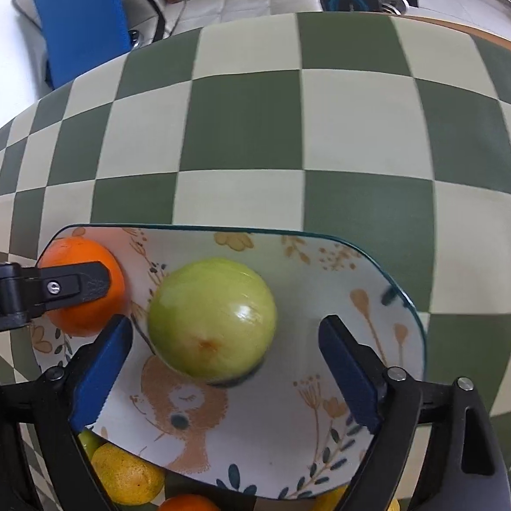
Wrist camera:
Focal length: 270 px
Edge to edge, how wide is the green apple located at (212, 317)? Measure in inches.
approximately 2.0 in
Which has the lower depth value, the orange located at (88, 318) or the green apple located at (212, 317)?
the green apple
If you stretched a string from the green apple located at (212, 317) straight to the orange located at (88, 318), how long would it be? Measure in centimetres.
approximately 8.3 cm
